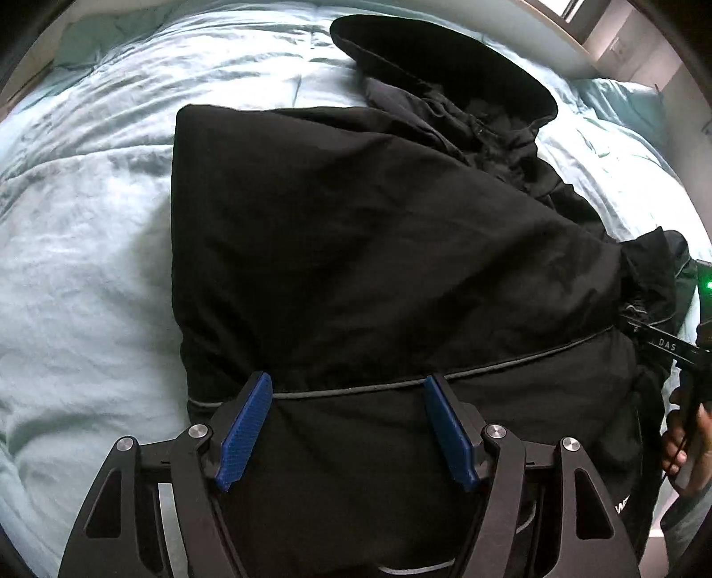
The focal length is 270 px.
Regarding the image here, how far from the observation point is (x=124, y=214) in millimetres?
120

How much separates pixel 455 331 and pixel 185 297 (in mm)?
118

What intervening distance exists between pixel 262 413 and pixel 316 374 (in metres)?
0.03

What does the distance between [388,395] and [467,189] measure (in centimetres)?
10.7

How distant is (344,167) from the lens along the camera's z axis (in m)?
0.11

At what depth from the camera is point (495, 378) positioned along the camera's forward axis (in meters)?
0.11

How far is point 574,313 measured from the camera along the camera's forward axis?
12.4cm

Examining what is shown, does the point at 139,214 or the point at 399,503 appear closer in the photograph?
the point at 399,503

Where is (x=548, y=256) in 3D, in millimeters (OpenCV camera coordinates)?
(114, -26, 129)

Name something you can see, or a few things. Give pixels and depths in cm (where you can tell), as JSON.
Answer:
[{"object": "pale blue-green quilt", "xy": [80, 267]}, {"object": "large black jacket", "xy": [378, 249], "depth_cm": 11.3}, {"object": "small green light", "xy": [709, 285]}, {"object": "hood", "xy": [436, 58]}]

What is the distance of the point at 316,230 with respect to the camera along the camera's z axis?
0.10 metres

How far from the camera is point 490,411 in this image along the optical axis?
10.7 cm

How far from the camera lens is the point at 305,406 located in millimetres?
105

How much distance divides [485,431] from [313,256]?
88 millimetres

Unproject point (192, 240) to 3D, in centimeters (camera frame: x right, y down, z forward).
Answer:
(-6.6, -2.5, 9.7)

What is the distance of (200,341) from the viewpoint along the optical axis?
9.9 cm

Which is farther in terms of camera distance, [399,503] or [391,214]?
[391,214]
